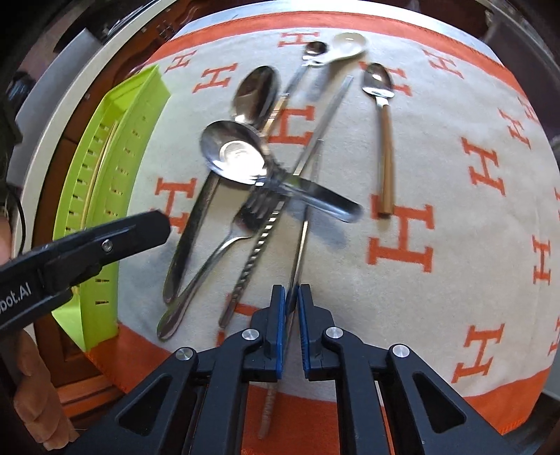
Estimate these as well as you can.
1. From the camera's point of view, how much farther is point <207, 187> than point <293, 383>? A rough figure will do. Tell me briefly.
25 mm, approximately.
2. What distance separates the twisted grip near <259, 241> from the camera? A rough figure will do. Tell me briefly.
128 mm from the camera.
3. Give me the range from the camera to point <195, 222>. A rough figure will do. Tell me briefly.
Estimated at 135 mm.
4. In this photo, does point <344, 128> lie less than 300 mm from the point the shot was taken from?
yes
